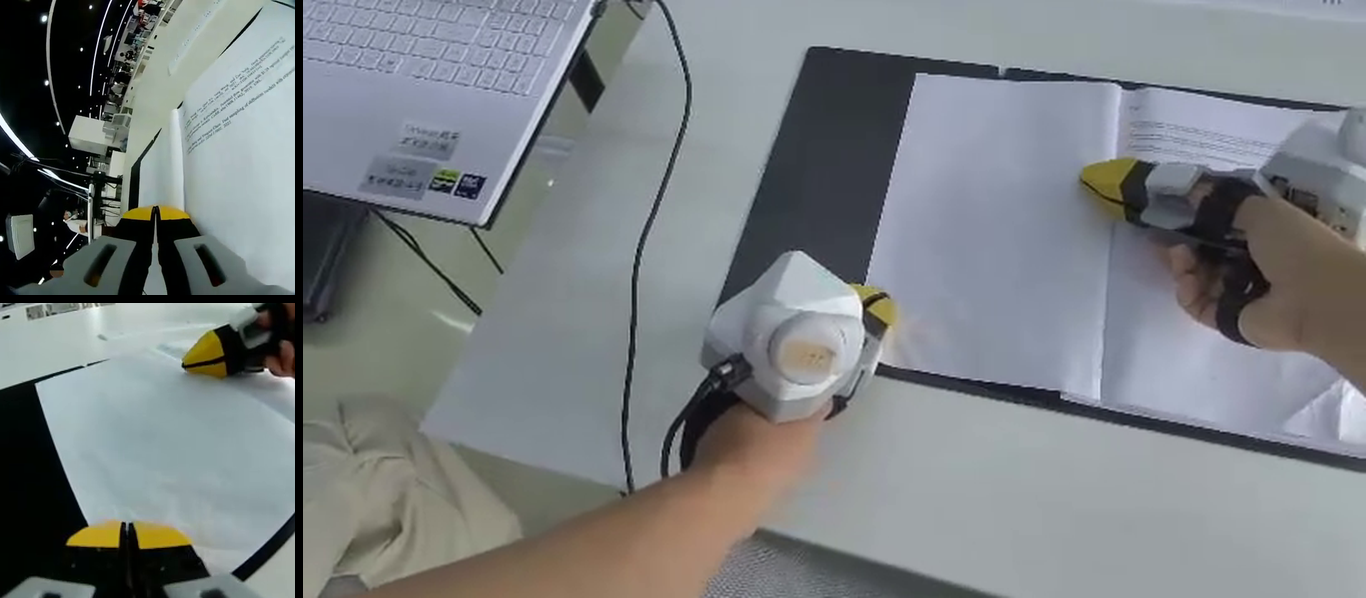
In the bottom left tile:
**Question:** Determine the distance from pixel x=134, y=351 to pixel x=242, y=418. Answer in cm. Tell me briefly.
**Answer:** The distance is about 21.1 cm.

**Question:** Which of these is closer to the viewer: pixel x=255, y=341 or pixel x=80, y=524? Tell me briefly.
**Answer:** Going with pixel x=80, y=524.

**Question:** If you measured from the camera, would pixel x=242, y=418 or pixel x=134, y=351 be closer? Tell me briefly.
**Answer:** Should be pixel x=242, y=418.

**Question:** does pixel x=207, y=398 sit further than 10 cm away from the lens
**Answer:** Yes

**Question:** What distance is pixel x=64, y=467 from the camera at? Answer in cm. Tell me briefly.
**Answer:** It's about 16.5 cm away.

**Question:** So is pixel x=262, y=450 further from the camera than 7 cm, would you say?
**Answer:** Yes

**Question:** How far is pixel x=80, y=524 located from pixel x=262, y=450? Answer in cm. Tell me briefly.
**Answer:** Around 13.8 cm, point to point.

